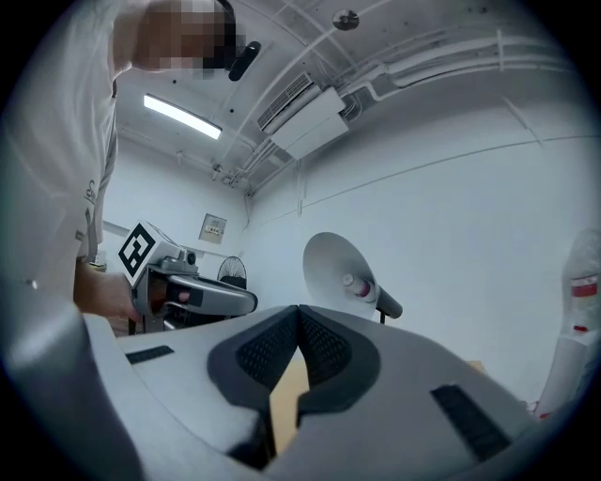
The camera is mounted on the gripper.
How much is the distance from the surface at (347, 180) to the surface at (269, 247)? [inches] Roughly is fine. 56
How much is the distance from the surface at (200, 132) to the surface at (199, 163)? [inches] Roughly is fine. 25
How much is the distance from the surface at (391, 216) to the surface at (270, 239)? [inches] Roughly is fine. 65
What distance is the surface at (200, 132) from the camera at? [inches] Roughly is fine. 69
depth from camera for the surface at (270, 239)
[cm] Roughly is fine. 215
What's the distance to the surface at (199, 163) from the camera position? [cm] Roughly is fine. 221
